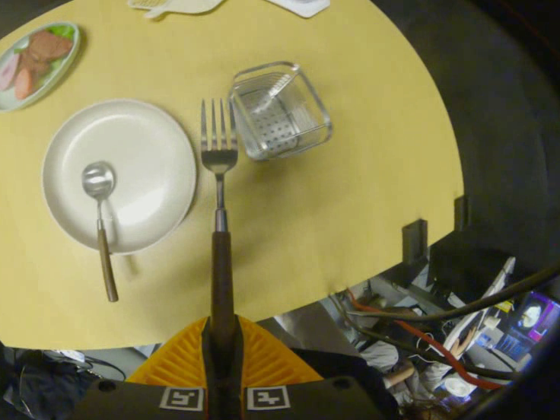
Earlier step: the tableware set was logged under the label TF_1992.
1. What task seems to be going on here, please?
Moving a fork with the gripper
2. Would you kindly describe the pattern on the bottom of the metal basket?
Small round holes
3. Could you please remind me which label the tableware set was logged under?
TF_1992
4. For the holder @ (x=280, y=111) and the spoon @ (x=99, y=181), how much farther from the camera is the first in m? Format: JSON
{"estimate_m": 0.054}
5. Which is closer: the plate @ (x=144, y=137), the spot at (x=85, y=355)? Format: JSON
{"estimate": "plate @ (x=144, y=137)"}
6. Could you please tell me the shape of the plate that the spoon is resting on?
Round
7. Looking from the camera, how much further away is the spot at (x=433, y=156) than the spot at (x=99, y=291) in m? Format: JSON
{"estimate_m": 0.128}
